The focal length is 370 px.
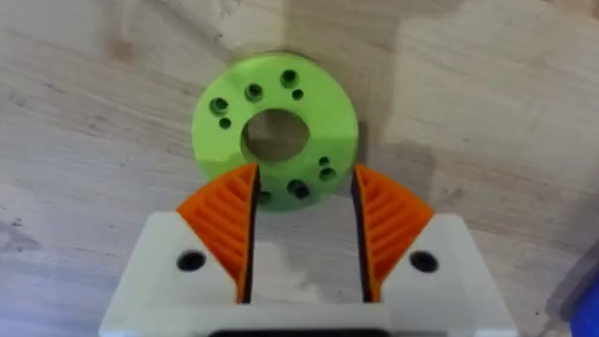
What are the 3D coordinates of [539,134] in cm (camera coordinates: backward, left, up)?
(-23.0, -15.0, 2.1)

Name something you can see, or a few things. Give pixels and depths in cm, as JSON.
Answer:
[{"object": "light-green disc", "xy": [318, 103], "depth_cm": 19.1}]

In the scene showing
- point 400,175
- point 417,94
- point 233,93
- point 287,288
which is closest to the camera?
point 233,93

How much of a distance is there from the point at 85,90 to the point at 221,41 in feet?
0.263

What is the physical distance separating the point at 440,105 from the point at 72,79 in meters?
0.208

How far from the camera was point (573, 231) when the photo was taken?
0.262m

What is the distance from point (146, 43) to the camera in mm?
193

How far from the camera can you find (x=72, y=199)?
22.7 centimetres

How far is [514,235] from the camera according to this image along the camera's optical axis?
26.0 cm

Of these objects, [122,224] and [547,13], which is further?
[122,224]

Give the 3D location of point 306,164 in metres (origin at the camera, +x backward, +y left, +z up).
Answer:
(-0.206, -0.004, 0.002)

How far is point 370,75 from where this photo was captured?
0.208 meters

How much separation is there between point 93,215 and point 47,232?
0.034 metres

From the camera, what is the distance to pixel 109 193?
22.7cm

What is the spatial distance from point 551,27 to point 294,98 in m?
0.150

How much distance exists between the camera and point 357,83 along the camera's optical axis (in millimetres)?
209

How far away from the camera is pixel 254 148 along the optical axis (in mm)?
219

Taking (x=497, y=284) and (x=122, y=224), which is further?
(x=497, y=284)
